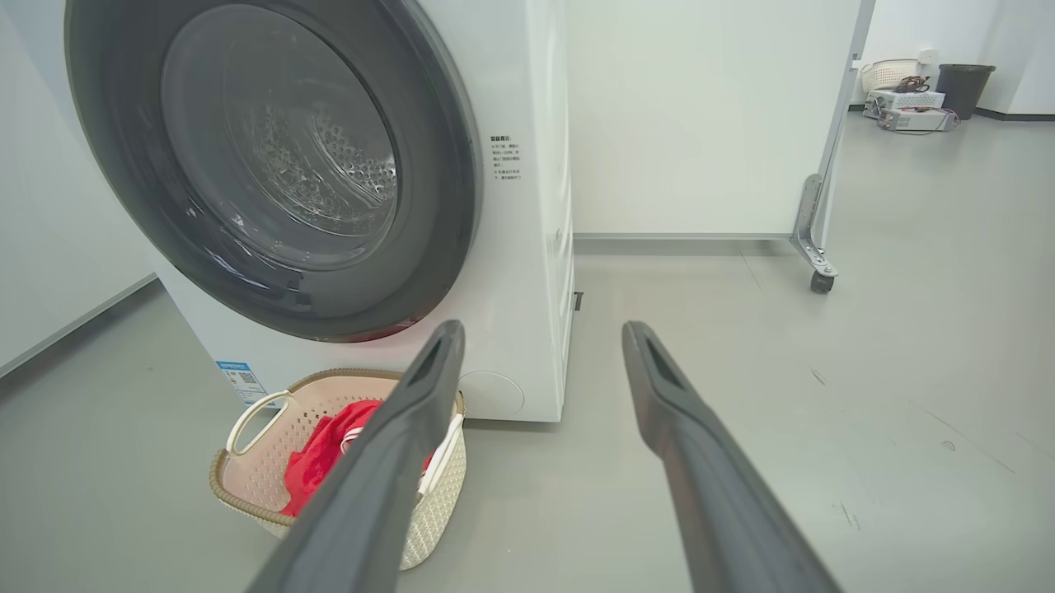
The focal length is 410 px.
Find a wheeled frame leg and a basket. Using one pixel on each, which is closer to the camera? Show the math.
Wheeled frame leg: at (826, 273), depth ≈ 83.3 cm
Basket: at (247, 472), depth ≈ 48.0 cm
Compare the depths: 48.0 < 83.3
Closer to the camera: basket
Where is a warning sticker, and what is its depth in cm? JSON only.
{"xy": [240, 375], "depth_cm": 63.7}
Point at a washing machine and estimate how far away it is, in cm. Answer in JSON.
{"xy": [408, 200], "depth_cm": 39.1}
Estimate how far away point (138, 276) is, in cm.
104.7
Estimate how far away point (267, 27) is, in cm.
36.5
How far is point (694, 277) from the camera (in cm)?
96.2
